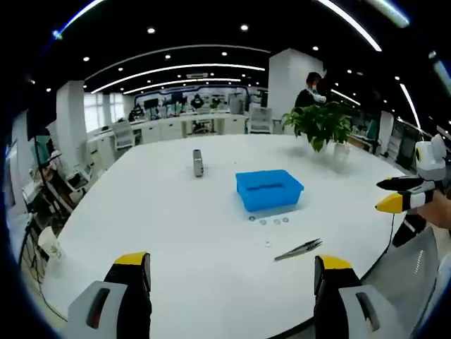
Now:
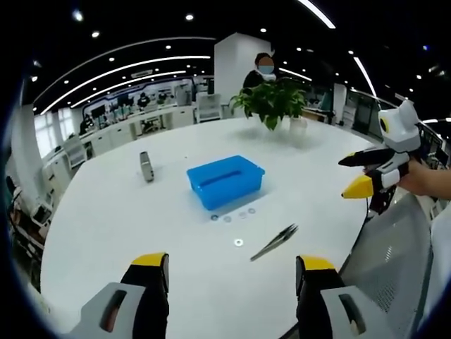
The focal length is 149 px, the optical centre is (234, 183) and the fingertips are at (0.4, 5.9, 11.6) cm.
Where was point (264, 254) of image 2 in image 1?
[287, 257]
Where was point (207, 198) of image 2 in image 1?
[249, 202]
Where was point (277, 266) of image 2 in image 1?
[297, 271]
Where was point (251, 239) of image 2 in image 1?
[279, 243]
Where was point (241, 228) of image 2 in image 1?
[273, 232]
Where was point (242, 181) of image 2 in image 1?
[282, 193]
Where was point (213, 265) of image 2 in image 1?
[241, 258]
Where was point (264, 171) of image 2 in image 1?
[303, 187]
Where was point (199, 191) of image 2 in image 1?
[244, 194]
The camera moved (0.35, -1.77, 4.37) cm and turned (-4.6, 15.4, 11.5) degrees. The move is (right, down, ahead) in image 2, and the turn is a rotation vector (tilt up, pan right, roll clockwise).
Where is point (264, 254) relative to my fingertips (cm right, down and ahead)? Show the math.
Same point in image 1: (287, 257)
Lens distortion: too large to triangulate
Estimated depth ≈ 23.5 cm
Right of the camera ≈ 5.3 cm
Down from the camera ≈ 12.2 cm
Offset = (right, down, depth) − fingertips = (5.3, 12.2, 23.5) − (0.4, 5.9, 11.6) = (4.9, 6.3, 11.9) cm
Between the fingers? no
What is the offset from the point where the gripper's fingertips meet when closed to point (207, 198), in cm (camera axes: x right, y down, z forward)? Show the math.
Same point in image 1: (249, 202)
Lens distortion: small
Without the rotation = (249, 202) rotated by (4.6, -15.4, -11.5) degrees = (211, 191)
Shift in y = 191 − 198 = -7 px, too small to triangulate
Estimated depth ≈ 30.1 cm
Right of the camera = (x − centre x) × depth ÷ focal length = (207 − 234) × 30.1 ÷ 149 = -5.5 cm
Down from the camera = (y − centre y) × depth ÷ focal length = (198 − 183) × 30.1 ÷ 149 = 3.0 cm
Offset = (right, down, depth) − fingertips = (-5.5, 3.0, 30.1) − (0.4, 5.9, 11.6) = (-5.9, -2.9, 18.5) cm
Between the fingers? no
